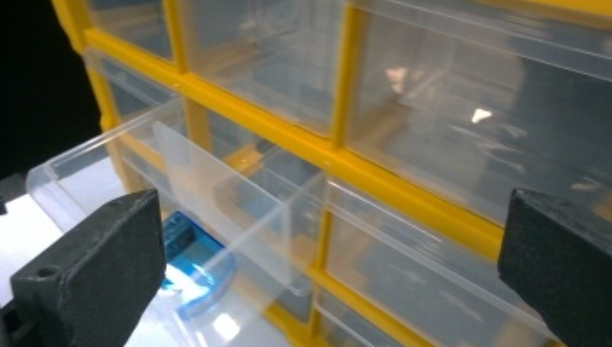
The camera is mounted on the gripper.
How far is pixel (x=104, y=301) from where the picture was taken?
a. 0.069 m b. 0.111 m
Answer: a
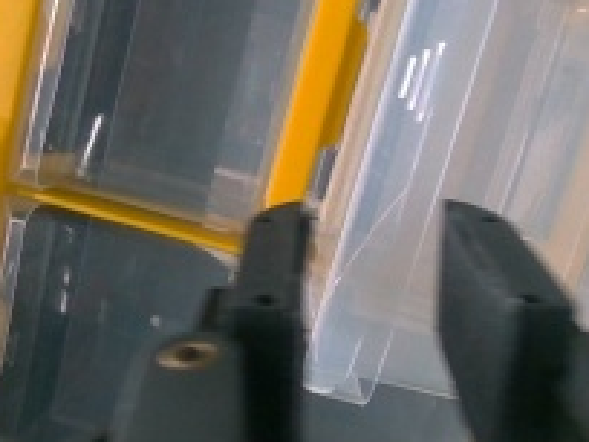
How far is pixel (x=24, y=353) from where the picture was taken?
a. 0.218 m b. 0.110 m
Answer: a
